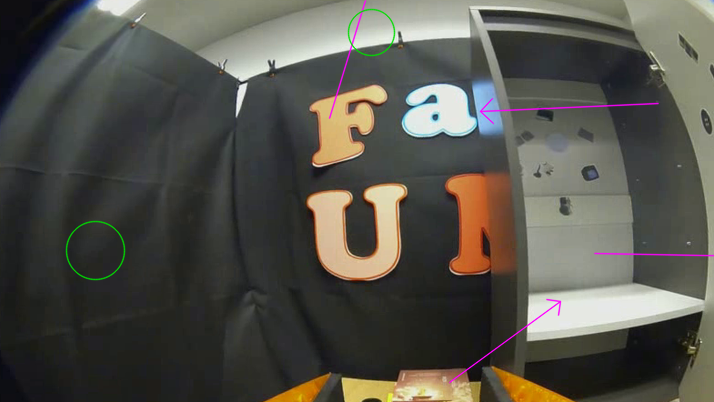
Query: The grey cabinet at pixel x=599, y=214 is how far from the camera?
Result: about 0.511 m
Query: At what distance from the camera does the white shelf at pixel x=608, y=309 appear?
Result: about 0.304 m
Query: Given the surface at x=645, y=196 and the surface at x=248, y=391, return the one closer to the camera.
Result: the surface at x=645, y=196
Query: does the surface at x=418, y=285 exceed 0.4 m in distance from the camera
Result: yes
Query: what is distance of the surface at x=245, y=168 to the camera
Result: about 1.034 m
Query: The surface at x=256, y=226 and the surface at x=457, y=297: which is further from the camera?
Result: the surface at x=256, y=226
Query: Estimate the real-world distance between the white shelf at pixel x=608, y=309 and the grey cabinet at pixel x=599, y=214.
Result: about 0.316 m
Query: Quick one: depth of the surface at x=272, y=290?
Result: about 0.924 m
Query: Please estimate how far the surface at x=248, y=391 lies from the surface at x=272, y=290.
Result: about 0.419 m
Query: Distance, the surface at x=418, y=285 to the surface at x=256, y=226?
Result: about 0.589 m
